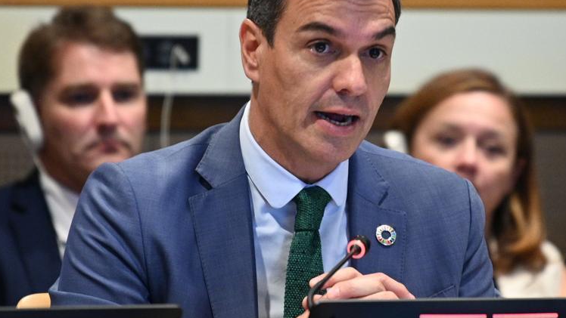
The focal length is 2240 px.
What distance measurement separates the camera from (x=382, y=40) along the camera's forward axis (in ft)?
12.6

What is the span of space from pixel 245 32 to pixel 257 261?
1.39ft

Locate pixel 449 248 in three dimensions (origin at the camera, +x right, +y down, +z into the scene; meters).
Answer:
(0.31, 0.17, 4.11)

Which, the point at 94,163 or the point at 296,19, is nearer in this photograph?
the point at 296,19

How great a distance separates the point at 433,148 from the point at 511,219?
0.36m

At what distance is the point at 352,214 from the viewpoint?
4083 millimetres

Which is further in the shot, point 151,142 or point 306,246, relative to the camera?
point 151,142

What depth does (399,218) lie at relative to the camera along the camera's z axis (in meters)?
4.12

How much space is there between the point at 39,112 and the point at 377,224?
8.90 ft

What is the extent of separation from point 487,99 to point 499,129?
0.12m

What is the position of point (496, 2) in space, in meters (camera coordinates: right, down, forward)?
(0.71, -0.52, 7.36)

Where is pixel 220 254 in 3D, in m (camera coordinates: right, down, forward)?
(-0.11, 0.17, 3.91)

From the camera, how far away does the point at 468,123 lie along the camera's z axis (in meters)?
6.57

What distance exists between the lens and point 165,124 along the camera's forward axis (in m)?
7.15

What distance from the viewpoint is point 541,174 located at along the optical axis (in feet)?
25.7

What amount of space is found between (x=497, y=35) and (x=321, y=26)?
373 cm

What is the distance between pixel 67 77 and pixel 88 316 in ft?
12.1

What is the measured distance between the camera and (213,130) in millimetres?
4353

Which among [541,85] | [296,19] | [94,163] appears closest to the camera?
[296,19]

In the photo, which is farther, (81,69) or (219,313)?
(81,69)

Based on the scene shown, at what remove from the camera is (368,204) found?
13.5 ft

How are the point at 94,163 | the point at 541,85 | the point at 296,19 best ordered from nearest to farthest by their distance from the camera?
1. the point at 296,19
2. the point at 94,163
3. the point at 541,85

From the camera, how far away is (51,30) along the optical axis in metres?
6.61
